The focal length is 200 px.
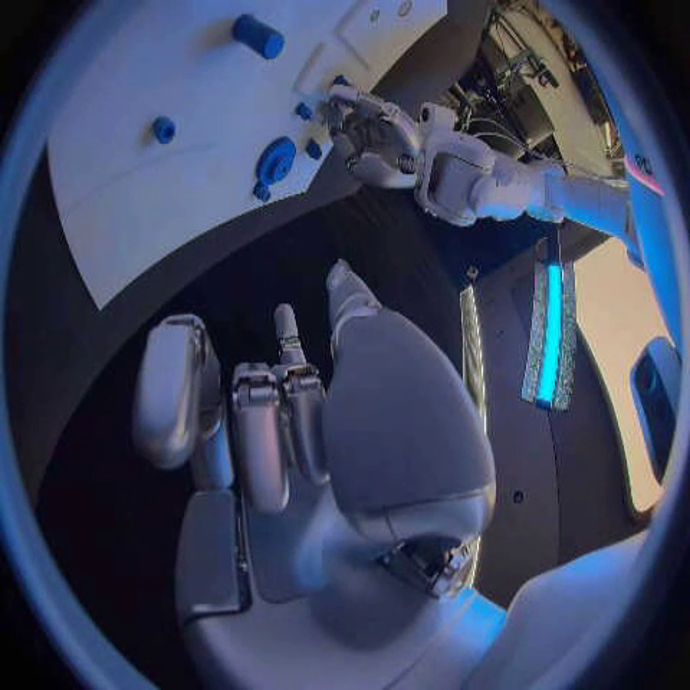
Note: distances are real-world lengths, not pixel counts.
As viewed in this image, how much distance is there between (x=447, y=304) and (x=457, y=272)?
1.842ft

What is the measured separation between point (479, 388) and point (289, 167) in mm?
2138

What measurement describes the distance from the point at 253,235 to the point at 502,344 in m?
2.334

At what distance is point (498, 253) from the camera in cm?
203.1

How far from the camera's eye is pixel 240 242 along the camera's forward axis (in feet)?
1.105

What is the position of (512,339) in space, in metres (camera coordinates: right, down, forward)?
(1.827, -0.038, 1.570)

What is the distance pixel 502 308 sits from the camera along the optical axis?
72.19 inches

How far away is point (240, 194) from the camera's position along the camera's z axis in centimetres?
21.5

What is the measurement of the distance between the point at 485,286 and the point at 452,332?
942 millimetres

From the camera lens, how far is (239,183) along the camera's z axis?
0.194 m

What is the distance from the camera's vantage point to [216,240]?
265 mm

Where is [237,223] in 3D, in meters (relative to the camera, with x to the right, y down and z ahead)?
(-0.176, -0.169, 0.286)

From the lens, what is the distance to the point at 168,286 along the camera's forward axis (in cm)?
21.9

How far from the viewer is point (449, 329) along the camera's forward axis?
187.4 cm

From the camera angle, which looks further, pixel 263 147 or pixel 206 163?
pixel 263 147

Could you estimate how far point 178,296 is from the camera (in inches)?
10.10

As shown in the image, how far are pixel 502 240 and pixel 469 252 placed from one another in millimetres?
564

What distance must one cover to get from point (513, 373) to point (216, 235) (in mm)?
2245

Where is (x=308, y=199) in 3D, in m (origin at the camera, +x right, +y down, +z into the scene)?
(-0.081, -0.306, 0.453)
